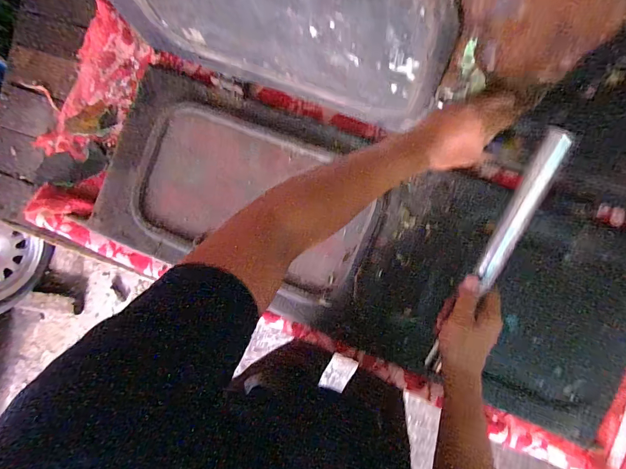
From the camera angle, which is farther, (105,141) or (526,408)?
(105,141)

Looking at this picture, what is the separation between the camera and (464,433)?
42.8 cm

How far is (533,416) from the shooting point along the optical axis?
61.0 centimetres

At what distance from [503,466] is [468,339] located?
117.2 cm

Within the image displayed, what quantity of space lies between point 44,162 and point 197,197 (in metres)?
0.362

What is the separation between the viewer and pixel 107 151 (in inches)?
29.49

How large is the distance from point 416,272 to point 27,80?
0.902m

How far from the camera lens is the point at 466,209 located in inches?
25.21

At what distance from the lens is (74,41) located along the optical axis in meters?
0.844

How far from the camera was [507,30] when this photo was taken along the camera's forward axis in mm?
376

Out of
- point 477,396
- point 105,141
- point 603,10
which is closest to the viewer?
point 603,10

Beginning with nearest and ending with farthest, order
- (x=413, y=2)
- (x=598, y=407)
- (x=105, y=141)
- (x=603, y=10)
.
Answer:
(x=603, y=10)
(x=413, y=2)
(x=598, y=407)
(x=105, y=141)

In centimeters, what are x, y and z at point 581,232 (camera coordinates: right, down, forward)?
(45.4, -0.2, 61.2)

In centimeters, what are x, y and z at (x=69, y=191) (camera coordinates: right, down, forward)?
(-51.0, -8.9, 77.7)

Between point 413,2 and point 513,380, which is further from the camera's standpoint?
point 513,380

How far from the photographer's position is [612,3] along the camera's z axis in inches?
12.05

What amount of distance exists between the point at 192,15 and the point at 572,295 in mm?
760

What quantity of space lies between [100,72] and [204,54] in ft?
0.872

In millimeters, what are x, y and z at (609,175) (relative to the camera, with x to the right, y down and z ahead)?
(483, -95, 591)

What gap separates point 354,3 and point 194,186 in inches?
16.92

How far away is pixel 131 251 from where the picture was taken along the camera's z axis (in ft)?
2.437

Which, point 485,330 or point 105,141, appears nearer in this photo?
point 485,330

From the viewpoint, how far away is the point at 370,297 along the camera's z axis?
2.144 ft
